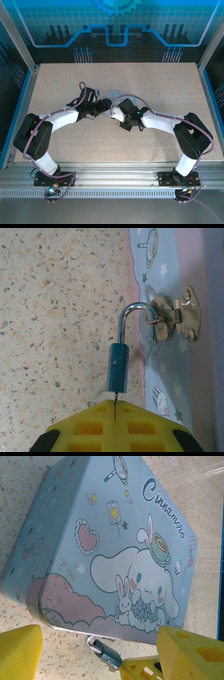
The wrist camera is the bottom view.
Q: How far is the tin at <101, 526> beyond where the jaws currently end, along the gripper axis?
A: 1.5 in
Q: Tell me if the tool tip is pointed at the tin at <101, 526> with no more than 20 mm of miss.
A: no
